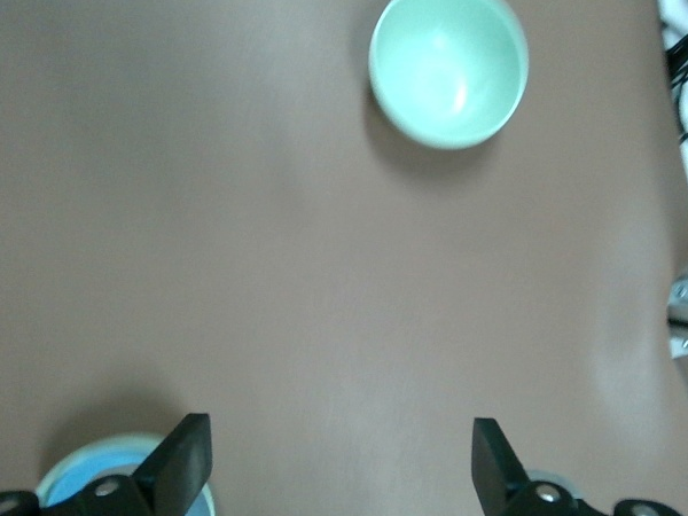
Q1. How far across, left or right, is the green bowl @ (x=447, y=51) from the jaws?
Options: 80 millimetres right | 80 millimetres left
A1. 80 millimetres right

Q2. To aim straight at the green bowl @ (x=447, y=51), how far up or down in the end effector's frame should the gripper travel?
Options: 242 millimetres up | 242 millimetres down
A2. 242 millimetres up

